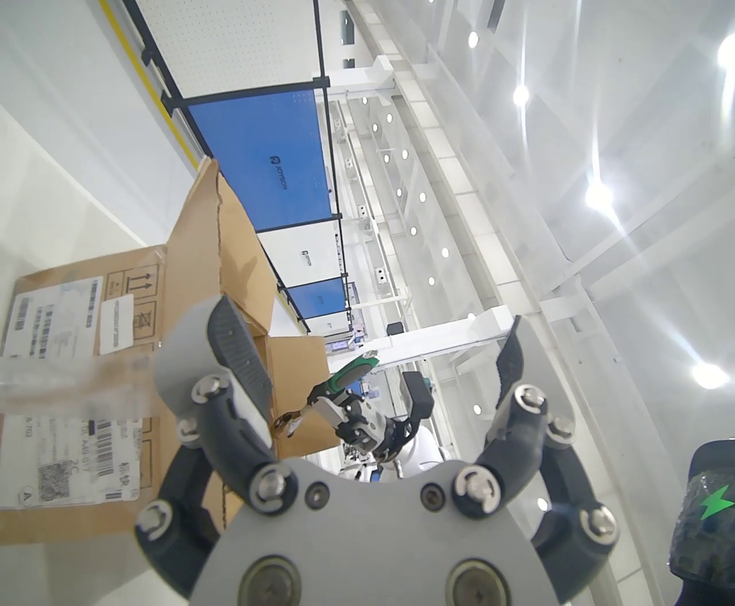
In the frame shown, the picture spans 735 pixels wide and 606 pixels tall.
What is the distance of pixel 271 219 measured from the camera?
294.0cm

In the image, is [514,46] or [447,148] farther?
[447,148]

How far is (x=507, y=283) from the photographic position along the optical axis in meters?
5.344

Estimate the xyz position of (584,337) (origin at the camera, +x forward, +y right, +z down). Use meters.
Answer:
(4.453, 3.495, 0.589)

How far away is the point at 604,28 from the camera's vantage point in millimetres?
3151

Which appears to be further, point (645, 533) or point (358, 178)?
point (358, 178)

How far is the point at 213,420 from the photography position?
0.241ft

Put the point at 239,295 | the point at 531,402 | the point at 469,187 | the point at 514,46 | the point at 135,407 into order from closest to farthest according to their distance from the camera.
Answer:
the point at 531,402 < the point at 135,407 < the point at 239,295 < the point at 514,46 < the point at 469,187

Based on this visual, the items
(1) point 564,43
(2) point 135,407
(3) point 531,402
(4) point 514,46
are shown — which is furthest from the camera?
(4) point 514,46

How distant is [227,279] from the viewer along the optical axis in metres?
0.359

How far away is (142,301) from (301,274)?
150.12 inches

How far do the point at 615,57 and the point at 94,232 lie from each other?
5.524 m

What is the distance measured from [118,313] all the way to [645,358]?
540.9cm

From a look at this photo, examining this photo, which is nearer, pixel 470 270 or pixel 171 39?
pixel 171 39

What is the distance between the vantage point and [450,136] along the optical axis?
642.7cm

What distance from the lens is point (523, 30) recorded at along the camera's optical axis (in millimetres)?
4211

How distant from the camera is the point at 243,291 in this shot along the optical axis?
412 mm

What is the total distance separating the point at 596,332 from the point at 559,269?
117.9 cm

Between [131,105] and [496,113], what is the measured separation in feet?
19.335

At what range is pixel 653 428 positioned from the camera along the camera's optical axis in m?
3.584

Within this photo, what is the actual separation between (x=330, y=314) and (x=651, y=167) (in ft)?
16.924

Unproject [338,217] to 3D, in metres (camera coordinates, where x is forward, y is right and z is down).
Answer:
(3.160, -0.411, -0.981)

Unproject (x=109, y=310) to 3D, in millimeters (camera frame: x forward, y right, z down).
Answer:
(226, -230, 7)
